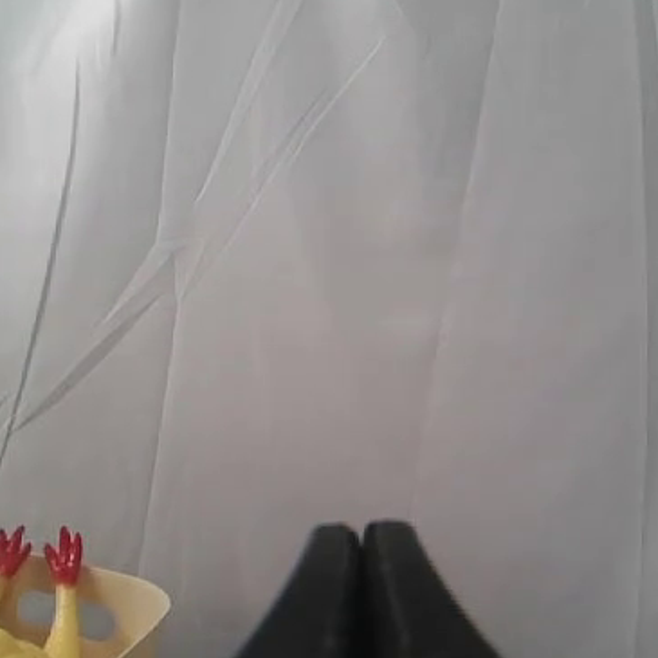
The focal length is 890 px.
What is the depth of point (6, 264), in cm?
85.5
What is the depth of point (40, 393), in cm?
86.1
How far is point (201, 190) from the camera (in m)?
0.82
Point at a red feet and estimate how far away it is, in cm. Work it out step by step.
Location: (65, 559)
Opposite edges: (63, 527), (63, 584)
Size in pixels = 584 - 527 = 57 px
Actual size: about 4.4 cm
Distance from the camera = focal length * actual size / size in pixels = 890 * 4.4 / 57 = 68.7 cm
